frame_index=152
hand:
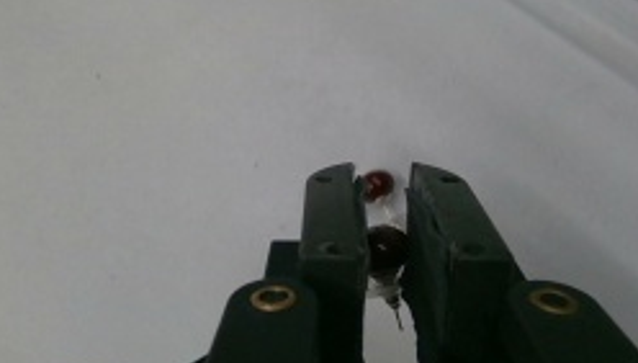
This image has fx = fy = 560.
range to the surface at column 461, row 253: 2.9 inches
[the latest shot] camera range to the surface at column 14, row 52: 8.3 inches
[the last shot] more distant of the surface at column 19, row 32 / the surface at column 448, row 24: the surface at column 19, row 32
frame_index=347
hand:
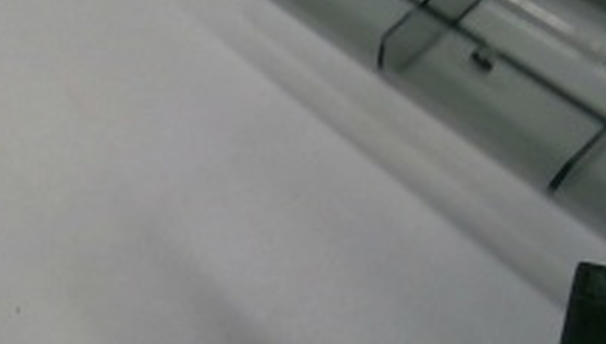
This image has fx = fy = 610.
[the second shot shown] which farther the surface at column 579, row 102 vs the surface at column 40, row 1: the surface at column 40, row 1
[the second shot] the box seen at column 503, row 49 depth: 8.1 inches
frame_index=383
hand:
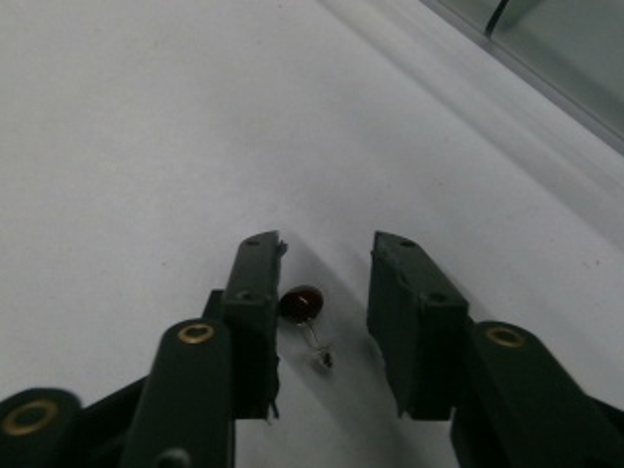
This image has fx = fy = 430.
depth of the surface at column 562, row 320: 4.4 inches
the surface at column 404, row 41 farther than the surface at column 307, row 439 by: 1.2 inches
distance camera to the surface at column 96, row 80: 5.1 inches
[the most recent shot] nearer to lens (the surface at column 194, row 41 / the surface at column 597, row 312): the surface at column 597, row 312
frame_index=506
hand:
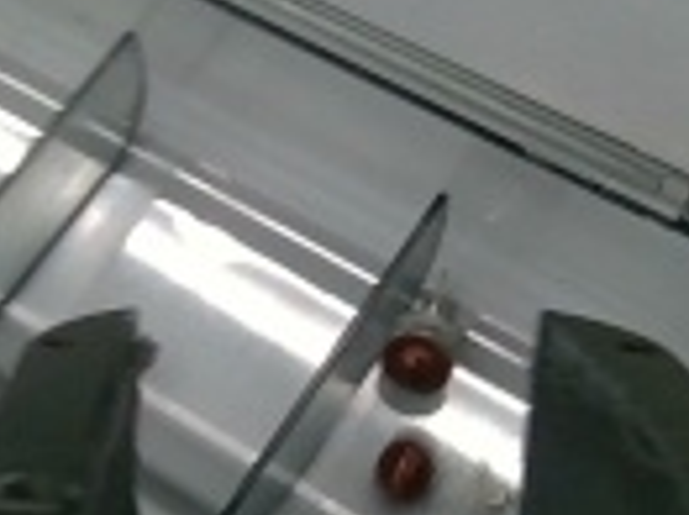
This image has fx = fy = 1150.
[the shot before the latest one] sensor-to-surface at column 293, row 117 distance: 5.0 inches
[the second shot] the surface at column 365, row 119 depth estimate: 7.8 inches
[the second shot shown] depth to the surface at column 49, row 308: 6.7 inches
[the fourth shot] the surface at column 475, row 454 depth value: 7.1 inches
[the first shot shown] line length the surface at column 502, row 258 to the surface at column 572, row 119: 4.0 inches
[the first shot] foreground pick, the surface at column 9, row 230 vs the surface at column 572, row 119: the surface at column 572, row 119
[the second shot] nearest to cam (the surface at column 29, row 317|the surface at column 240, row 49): the surface at column 29, row 317
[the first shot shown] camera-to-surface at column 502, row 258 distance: 2.8 inches
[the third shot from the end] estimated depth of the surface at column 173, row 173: 7.5 inches
